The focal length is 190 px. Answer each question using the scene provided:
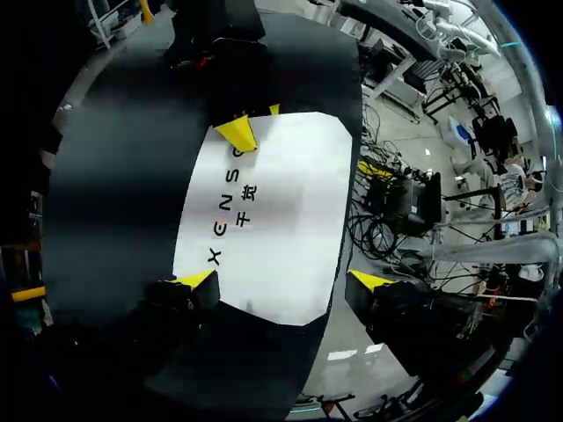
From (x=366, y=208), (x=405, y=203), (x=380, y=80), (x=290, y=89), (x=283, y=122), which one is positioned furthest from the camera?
(x=380, y=80)

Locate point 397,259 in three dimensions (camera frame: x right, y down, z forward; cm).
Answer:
(70.5, 32.9, 95.7)

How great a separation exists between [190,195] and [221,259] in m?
0.09

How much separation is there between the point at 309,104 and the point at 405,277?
1.02m

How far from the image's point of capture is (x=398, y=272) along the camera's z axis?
883 mm

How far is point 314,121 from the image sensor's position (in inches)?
6.19

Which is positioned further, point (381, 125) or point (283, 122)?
point (381, 125)

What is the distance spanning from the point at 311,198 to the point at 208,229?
0.10m

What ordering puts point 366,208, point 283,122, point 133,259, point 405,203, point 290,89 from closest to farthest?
1. point 283,122
2. point 133,259
3. point 290,89
4. point 405,203
5. point 366,208

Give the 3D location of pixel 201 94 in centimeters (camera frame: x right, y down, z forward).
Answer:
(-13.7, -19.0, 25.1)

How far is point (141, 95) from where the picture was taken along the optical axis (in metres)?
0.23

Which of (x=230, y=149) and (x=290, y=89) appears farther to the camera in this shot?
(x=290, y=89)

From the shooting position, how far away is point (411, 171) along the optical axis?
1.23 meters

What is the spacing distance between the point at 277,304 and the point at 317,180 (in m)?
0.11

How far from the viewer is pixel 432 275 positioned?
0.83 metres

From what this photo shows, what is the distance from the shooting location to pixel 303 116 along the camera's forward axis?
0.16 metres

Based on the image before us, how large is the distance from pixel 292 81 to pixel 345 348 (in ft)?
4.96

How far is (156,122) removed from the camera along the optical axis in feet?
0.76

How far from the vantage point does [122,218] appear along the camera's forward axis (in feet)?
0.68

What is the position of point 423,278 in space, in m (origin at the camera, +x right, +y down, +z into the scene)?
(0.846, 0.433, 0.819)

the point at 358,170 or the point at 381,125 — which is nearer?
the point at 358,170

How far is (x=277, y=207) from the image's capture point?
0.495 feet

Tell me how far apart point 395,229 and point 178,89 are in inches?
48.61
